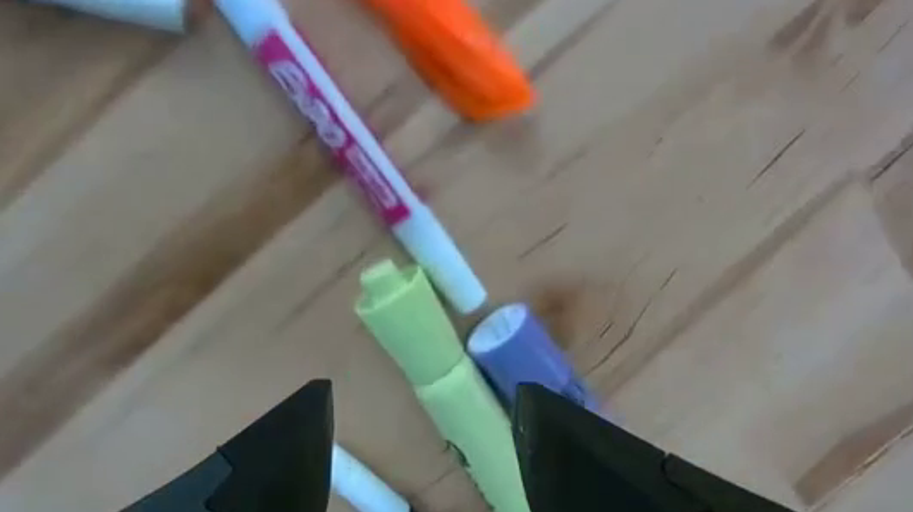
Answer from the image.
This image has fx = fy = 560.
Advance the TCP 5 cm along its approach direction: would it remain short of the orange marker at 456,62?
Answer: no
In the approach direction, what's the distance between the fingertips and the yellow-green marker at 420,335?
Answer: 25 mm in the pointing direction.
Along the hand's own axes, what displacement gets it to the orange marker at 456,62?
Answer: It's 6 mm to the right, 66 mm up and 40 mm forward in the gripper's frame.
